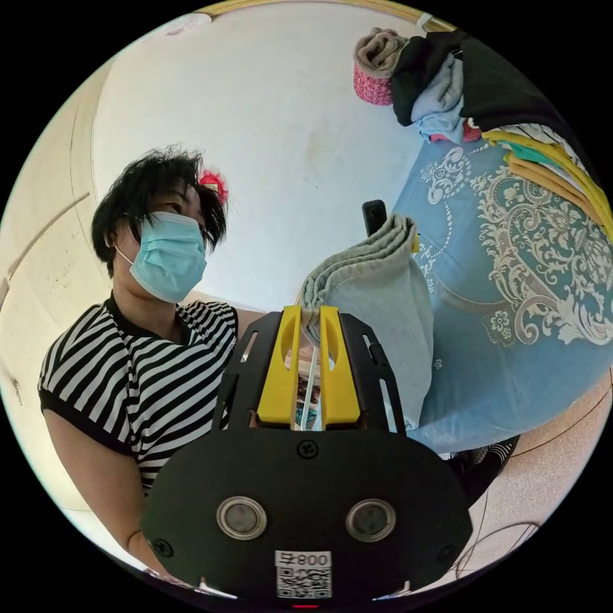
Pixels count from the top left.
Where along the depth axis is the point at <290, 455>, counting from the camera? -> It's roughly 4.2 cm from the lens.
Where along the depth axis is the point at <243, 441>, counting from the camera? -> It's roughly 4.5 cm from the lens.
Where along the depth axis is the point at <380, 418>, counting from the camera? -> It's roughly 5.6 cm from the lens.
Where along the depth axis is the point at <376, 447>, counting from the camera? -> It's roughly 4.4 cm from the lens.
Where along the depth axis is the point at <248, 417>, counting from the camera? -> It's roughly 5.6 cm from the lens.
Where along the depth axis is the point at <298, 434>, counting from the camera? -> It's roughly 4.8 cm from the lens.
